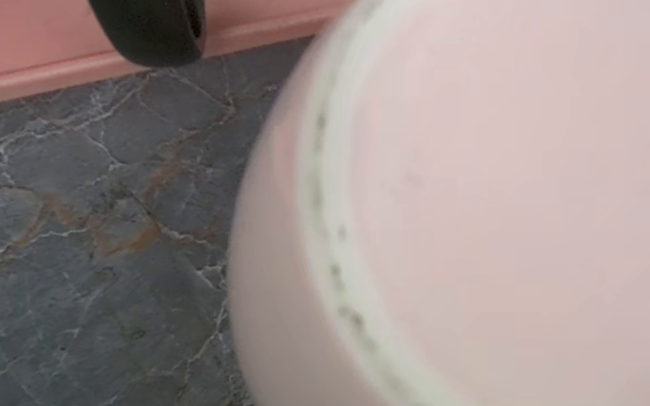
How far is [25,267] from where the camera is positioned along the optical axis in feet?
0.489

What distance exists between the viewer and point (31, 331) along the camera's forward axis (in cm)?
14.4

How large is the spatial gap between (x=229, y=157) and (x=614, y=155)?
0.397 ft

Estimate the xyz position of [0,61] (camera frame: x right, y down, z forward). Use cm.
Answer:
(-8.5, -3.3, 16.2)

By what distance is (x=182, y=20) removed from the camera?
0.115 meters

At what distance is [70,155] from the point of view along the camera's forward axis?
0.158m

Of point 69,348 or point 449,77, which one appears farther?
point 69,348

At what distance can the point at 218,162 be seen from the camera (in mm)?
159

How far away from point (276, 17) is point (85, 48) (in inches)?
2.06

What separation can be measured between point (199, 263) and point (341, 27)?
0.108 m

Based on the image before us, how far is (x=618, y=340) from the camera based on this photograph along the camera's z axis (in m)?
0.046

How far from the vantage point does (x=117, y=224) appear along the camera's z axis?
6.02 inches

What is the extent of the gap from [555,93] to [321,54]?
22 millimetres

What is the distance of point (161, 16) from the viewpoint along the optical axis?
111mm

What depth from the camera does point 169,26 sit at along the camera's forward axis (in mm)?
114

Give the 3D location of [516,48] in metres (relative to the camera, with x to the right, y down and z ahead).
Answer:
(0.018, -0.013, 0.053)

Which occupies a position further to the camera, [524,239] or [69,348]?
[69,348]

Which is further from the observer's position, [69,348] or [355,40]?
[69,348]

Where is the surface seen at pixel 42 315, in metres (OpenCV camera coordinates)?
(-0.070, 0.027, 0.146)

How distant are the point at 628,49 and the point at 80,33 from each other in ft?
0.490

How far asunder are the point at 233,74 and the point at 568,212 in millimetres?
131
